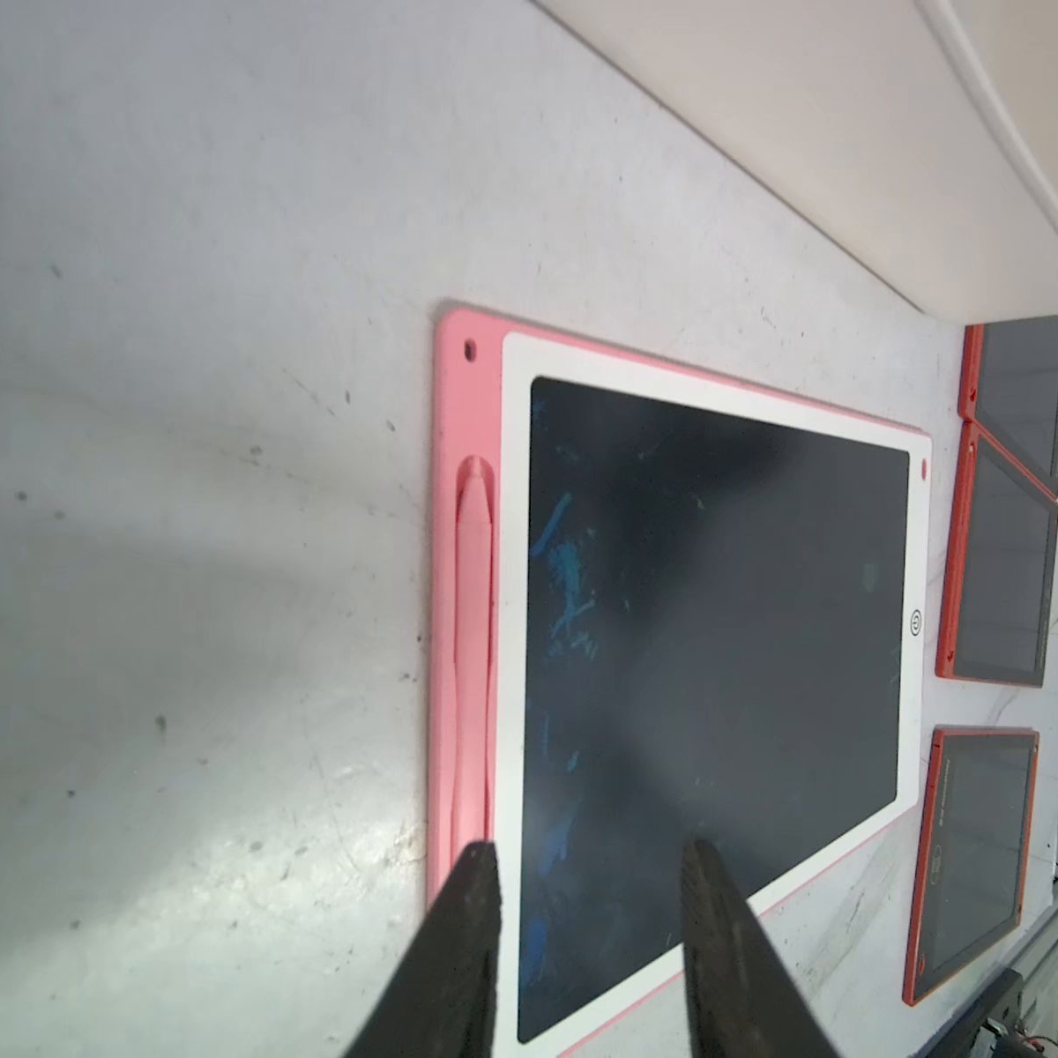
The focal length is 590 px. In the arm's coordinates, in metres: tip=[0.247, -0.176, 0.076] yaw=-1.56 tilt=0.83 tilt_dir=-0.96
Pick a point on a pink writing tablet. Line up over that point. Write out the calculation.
Pink writing tablet: pixel (709, 596)
Where the gripper would land: (410, 755)
Gap right in the image: about 0.109 m
Gap up in the image: about 0.025 m
Image right, in the arm's axes = (cos(yaw), sin(yaw)) = (cos(-1.56), sin(-1.56)) = (0.011, -1.000)
Image up, in the arm's axes = (-sin(yaw), cos(yaw)) = (1.000, 0.011)
Move = gap right * image right + gap up * image up = 0.109 * (0.011, -1.000) + 0.025 * (1.000, 0.011) = (0.026, -0.109) m
Goal = tip + move = (0.247, -0.176) + (0.026, -0.109) = (0.273, -0.285) m
Distance to move = sqrt(0.026^2 + (-0.109)^2) = 0.112 m
Already lined up (within 0.02 m)? 0.112 >= 0.02, so no
